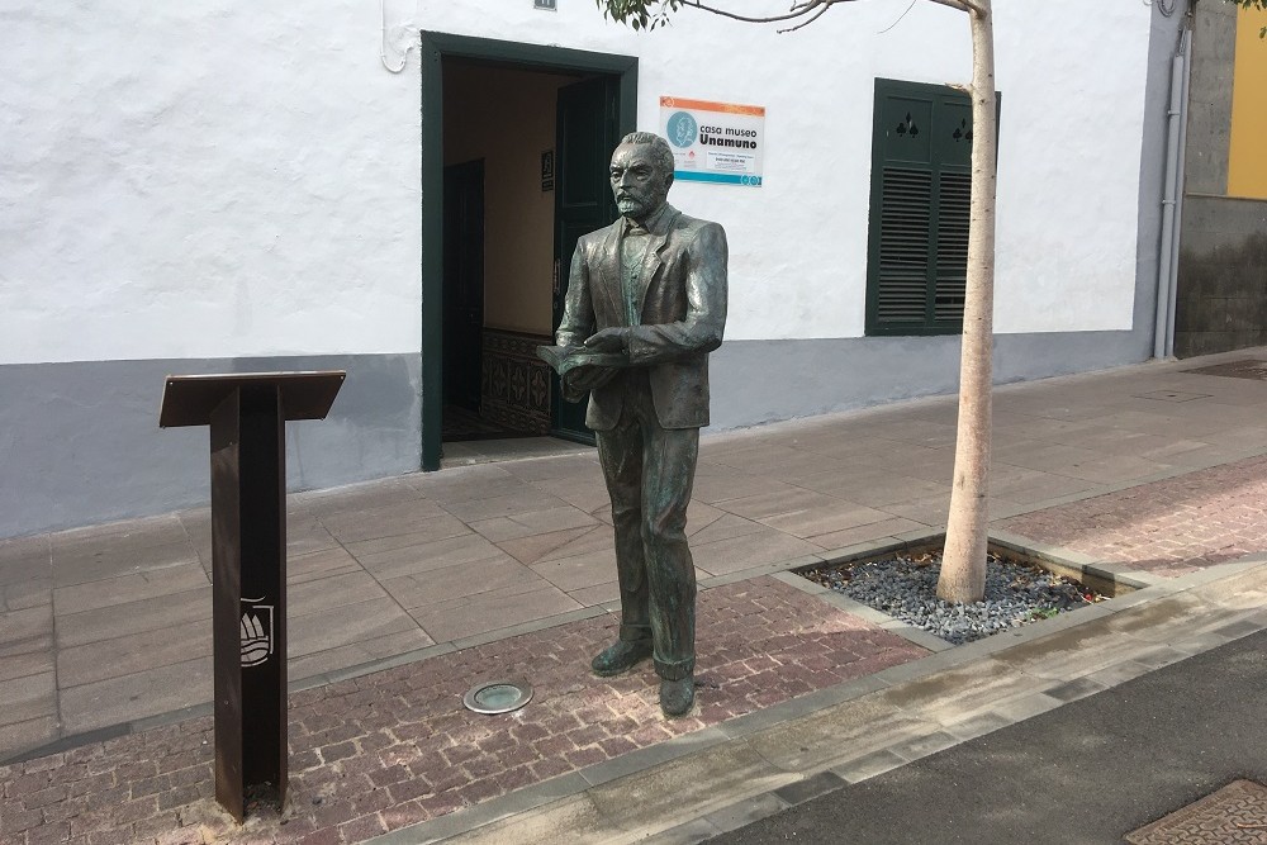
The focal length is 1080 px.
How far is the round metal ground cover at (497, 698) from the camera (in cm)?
439.5
